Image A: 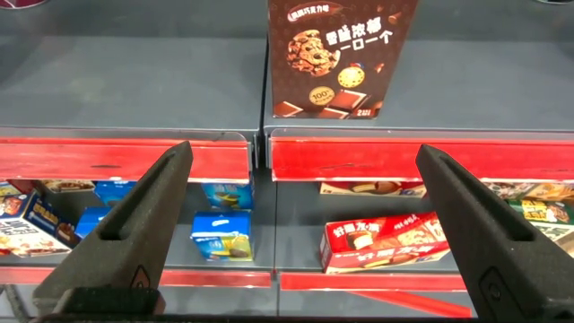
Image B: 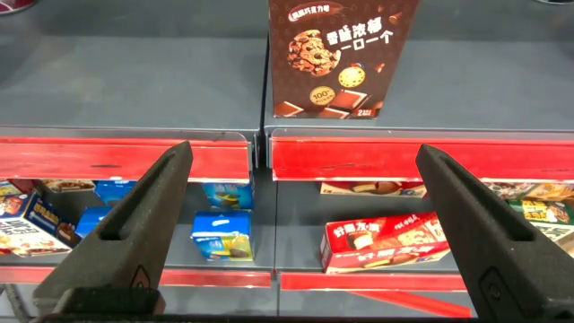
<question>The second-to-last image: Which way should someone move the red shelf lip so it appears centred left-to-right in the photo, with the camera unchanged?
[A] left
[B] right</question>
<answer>A</answer>
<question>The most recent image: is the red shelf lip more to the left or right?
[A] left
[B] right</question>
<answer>A</answer>
